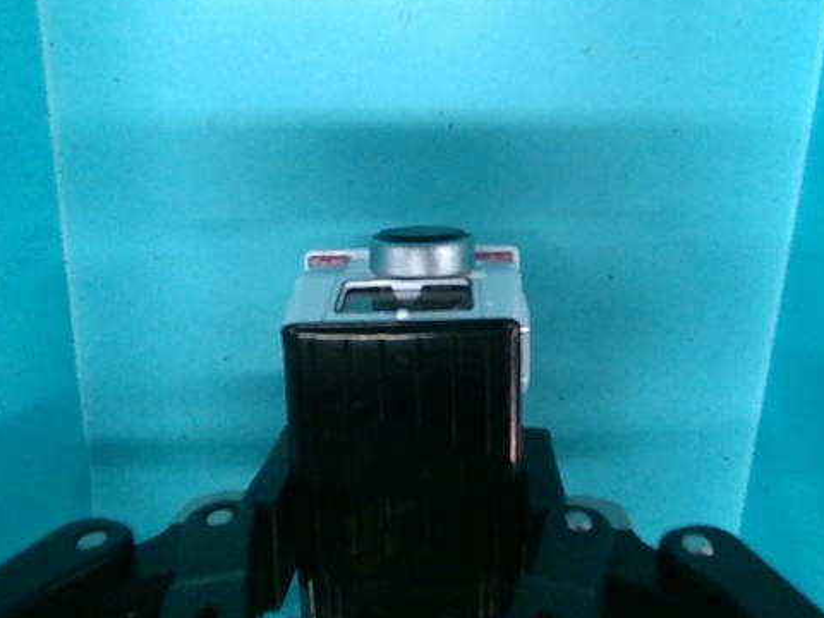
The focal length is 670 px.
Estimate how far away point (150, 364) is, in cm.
19.3
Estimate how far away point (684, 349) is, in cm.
21.2
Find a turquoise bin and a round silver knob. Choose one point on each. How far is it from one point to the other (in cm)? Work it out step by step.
Turquoise bin: pixel (684, 54), depth: about 18.8 cm
Round silver knob: pixel (400, 251), depth: about 13.4 cm
Difference in the image plane: about 9.2 cm
Depth difference = 18.8 - 13.4 = 5.4 cm
Total distance = sqrt(difference in the image plane^2 + depth difference^2) = sqrt(9.2^2 + 5.4^2) = 10.7 cm
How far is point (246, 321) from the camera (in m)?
0.19
